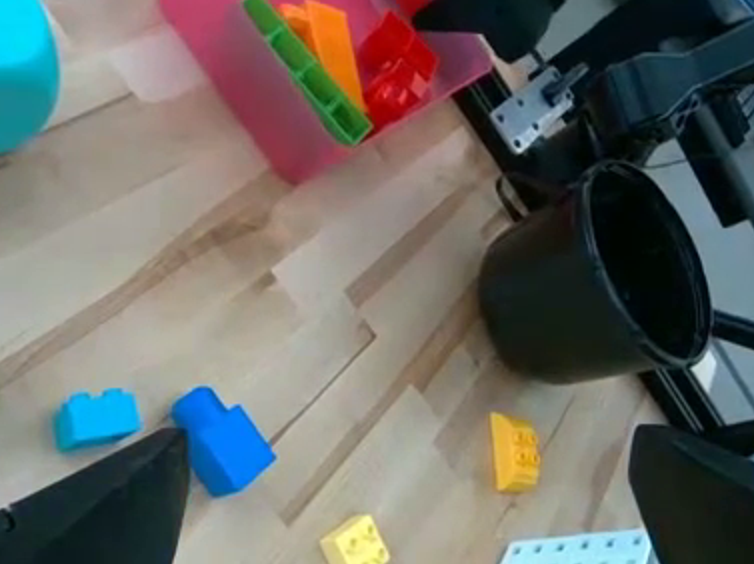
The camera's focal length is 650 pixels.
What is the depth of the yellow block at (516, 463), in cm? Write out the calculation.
True size ≈ 5.7 cm
Edges: (513, 419), (518, 491)
Size in the image = sqrt((518 - 513)^2 + (491 - 419)^2) = 72 px
Distance from the camera = focal length * true size / size in the image = 650 * 5.7 / 72 = 51.5 cm
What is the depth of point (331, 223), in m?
0.49
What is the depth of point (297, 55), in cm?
46.9
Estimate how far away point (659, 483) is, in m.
0.10
